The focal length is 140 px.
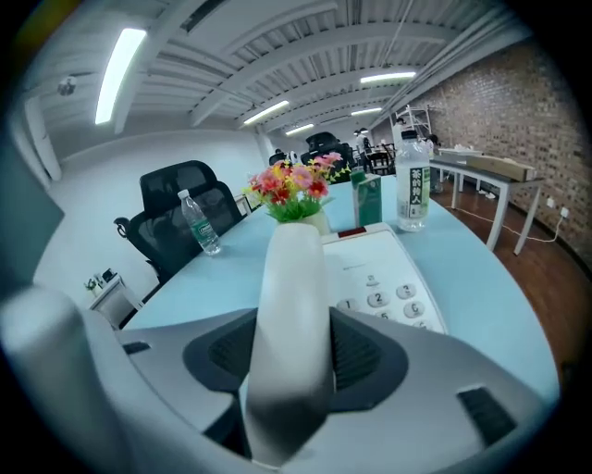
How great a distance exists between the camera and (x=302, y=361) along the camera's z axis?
0.07 m

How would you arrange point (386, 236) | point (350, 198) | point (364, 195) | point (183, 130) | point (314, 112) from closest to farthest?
point (386, 236), point (364, 195), point (350, 198), point (183, 130), point (314, 112)

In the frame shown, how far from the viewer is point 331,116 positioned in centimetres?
400.1

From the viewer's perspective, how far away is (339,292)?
131 mm

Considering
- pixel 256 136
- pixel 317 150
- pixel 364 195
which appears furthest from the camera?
pixel 256 136

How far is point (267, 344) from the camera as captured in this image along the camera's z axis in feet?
0.26

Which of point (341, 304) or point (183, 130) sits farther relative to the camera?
point (183, 130)

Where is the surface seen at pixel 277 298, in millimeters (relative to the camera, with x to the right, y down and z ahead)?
(-13, 44, 95)

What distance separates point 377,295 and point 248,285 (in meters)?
0.23

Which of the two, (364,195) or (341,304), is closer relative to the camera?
(341,304)

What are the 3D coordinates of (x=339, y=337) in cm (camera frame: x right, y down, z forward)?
(2.9, 6.8, 8.0)

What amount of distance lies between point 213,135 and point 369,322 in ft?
13.51

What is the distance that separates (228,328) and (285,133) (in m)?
6.12

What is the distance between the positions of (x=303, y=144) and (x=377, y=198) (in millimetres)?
6088

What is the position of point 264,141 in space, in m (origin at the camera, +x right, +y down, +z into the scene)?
(-1.096, -3.259, 4.160)

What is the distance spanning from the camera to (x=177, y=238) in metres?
0.43

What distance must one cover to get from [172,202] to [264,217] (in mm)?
385

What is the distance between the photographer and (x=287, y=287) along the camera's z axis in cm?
9.8

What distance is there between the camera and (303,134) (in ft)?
15.33

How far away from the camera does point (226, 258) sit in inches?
15.04

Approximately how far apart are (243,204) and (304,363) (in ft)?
9.76

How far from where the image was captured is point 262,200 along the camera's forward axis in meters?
0.23

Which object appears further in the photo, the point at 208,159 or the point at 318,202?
the point at 208,159
